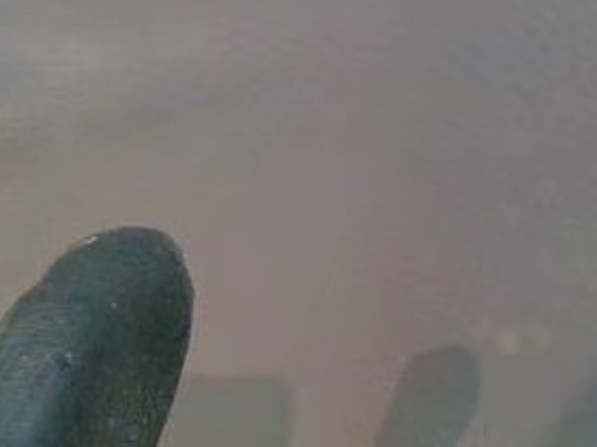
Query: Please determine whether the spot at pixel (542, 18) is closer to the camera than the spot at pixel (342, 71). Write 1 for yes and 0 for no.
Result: 1
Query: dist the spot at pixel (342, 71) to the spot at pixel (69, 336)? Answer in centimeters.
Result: 14.1 cm
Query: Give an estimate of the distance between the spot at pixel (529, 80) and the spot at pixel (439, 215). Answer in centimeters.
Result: 3.9 cm
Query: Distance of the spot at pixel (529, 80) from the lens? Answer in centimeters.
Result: 18.1 cm
